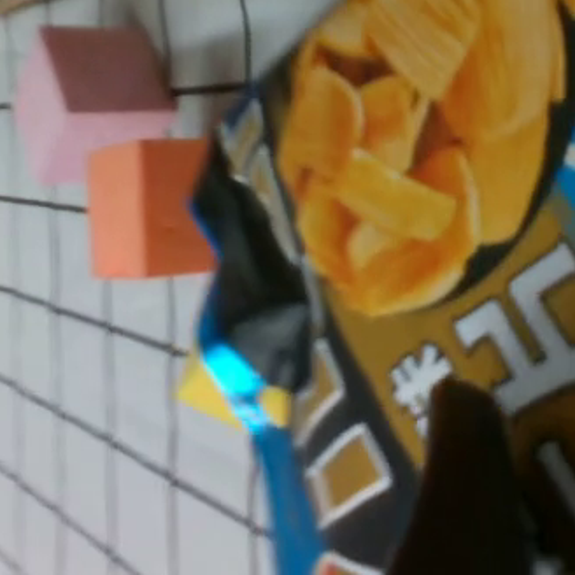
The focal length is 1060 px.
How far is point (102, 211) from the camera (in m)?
0.264
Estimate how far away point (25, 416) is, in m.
0.396
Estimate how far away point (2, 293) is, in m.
0.410
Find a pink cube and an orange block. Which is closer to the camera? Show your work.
Pink cube: at (92, 92), depth ≈ 29.4 cm
Orange block: at (148, 234), depth ≈ 24.7 cm
Depths: 24.7 < 29.4
Closer to the camera: orange block
